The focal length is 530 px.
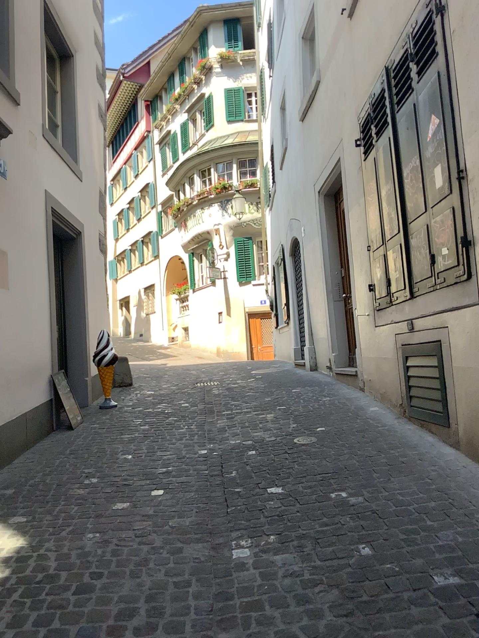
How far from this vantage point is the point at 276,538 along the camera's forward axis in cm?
270

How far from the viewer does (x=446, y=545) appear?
2.45 meters

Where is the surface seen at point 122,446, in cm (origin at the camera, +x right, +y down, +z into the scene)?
(-101, 110, 453)

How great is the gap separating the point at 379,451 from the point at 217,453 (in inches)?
49.0

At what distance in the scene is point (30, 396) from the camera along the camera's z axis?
4.80 m

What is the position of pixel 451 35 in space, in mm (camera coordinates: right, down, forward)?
(1290, -1726, 3248)

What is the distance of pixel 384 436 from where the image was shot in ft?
13.9

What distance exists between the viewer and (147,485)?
3562 millimetres

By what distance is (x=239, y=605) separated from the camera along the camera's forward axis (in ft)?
7.06

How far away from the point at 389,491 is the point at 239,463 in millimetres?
1184

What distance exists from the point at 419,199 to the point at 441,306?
2.89 feet

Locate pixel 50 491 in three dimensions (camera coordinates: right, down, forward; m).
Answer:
(-1.27, 1.16, 3.55)

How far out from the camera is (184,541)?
274 centimetres

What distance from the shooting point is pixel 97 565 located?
2.52 m

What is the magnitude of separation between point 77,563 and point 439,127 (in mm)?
3397

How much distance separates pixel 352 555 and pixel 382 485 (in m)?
0.86

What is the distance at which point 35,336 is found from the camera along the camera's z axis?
4.95 metres

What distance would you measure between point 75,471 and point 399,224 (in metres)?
3.28
